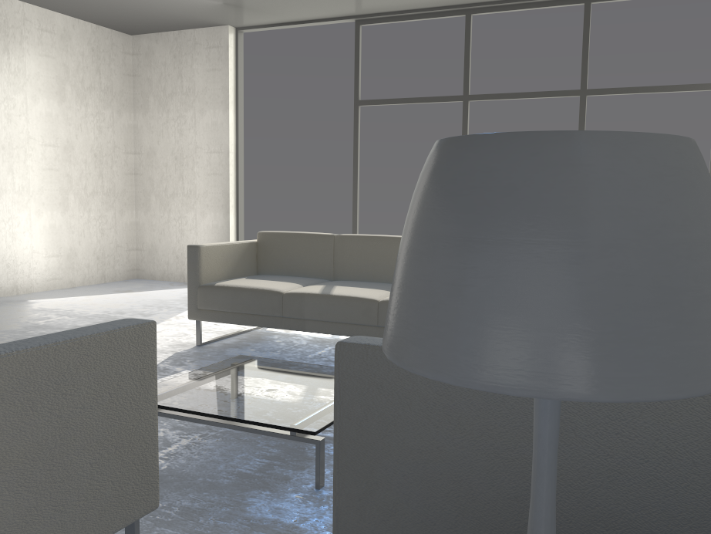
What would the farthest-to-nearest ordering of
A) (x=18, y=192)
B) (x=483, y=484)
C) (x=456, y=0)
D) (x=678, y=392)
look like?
(x=18, y=192) > (x=456, y=0) > (x=483, y=484) > (x=678, y=392)

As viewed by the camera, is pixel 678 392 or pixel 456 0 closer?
pixel 678 392

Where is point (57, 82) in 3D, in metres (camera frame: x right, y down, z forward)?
(-2.70, -1.67, 6.27)

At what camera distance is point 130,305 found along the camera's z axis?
5518 mm

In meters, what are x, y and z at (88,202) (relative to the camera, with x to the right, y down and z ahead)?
(-2.58, -0.62, 6.66)

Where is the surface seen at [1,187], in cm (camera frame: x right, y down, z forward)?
(-297, -66, 582)

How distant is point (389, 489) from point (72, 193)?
5.95 m

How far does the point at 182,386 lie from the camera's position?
8.09 ft

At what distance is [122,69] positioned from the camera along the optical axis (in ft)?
22.9

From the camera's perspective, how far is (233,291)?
387 centimetres

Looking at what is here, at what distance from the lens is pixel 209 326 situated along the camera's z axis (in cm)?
464

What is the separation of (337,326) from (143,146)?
4351mm

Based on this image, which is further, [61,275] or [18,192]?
[61,275]

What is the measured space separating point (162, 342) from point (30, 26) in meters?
3.54

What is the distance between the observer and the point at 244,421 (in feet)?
6.91

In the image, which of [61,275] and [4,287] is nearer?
[4,287]

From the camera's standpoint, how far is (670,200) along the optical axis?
55 centimetres

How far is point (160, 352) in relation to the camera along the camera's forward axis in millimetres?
3859

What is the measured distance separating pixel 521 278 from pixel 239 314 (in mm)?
3434

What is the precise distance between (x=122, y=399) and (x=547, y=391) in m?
1.13

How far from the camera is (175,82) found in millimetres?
6866

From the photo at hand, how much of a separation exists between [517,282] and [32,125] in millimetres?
6373

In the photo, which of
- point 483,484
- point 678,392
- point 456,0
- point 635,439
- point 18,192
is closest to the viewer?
point 678,392
